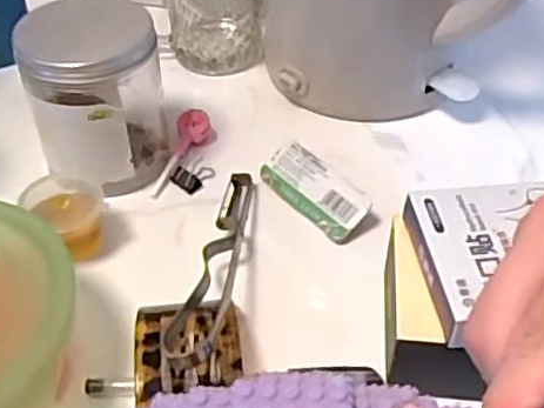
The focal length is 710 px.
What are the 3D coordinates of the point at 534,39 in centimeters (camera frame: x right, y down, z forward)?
(21.4, -13.5, 57.9)

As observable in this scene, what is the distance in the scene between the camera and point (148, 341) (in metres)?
0.343

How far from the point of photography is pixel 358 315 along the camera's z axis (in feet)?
1.247

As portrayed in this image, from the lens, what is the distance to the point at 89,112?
1.347 ft

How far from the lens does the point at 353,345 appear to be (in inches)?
14.40

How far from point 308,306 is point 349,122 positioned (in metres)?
0.169

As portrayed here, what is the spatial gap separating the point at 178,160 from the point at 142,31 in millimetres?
93

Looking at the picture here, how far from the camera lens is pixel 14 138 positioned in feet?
1.668

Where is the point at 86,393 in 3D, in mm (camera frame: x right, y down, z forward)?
(-92, 94, 349)

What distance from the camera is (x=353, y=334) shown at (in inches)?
14.64

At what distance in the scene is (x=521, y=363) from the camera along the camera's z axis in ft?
0.690

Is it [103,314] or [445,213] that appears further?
[103,314]

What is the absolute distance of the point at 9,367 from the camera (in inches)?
11.61

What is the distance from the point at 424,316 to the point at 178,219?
0.589ft

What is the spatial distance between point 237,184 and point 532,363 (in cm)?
27.9

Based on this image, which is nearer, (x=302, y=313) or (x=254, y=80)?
(x=302, y=313)

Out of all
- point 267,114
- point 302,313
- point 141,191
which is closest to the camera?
point 302,313

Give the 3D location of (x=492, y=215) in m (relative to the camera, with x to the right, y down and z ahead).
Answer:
(0.107, 0.006, 0.343)

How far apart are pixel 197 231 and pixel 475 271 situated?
0.591 feet

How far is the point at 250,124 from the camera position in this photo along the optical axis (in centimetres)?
51.2

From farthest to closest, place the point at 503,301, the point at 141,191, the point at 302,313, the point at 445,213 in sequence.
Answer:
the point at 141,191 > the point at 302,313 > the point at 445,213 > the point at 503,301

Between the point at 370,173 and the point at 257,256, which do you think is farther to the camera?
the point at 370,173

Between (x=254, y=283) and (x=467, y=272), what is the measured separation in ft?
0.434
